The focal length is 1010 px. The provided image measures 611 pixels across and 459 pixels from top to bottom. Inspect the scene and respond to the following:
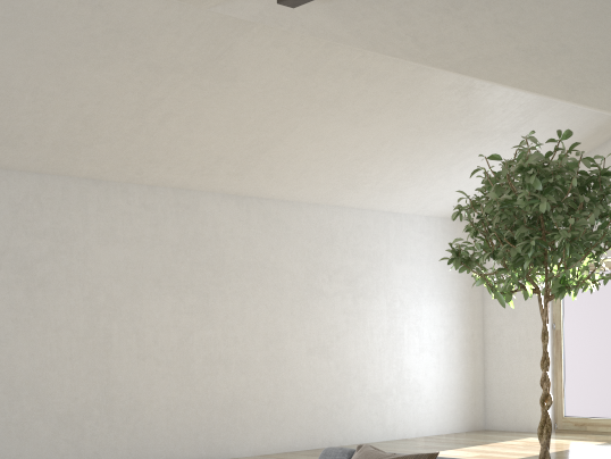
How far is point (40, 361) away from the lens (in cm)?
920

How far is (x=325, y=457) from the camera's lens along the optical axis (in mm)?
4492

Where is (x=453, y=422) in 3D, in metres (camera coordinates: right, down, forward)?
(1.91, 2.47, 12.72)

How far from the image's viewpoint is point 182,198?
10.4 metres

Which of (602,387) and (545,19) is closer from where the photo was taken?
(545,19)

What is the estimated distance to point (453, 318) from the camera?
1290 cm

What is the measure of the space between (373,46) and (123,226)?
3437 mm

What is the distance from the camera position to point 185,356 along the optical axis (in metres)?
10.2

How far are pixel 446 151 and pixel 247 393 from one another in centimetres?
342

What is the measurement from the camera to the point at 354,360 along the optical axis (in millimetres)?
11699

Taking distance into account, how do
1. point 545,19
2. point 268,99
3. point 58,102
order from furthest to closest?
point 268,99, point 58,102, point 545,19

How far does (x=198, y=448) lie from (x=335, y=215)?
126 inches

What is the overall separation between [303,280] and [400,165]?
1653mm

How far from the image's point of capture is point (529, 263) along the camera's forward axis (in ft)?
13.3

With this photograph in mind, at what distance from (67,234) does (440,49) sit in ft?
13.1

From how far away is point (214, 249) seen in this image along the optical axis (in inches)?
416

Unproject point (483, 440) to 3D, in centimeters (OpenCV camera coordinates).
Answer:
(211, 249, 1166)

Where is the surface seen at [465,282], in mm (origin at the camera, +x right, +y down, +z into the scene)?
(2085, 685, 13107)

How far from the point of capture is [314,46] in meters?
8.68

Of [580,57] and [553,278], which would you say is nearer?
[553,278]

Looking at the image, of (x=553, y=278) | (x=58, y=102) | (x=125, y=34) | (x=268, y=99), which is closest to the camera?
(x=553, y=278)

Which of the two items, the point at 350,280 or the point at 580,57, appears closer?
the point at 580,57

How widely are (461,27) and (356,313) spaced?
523 cm
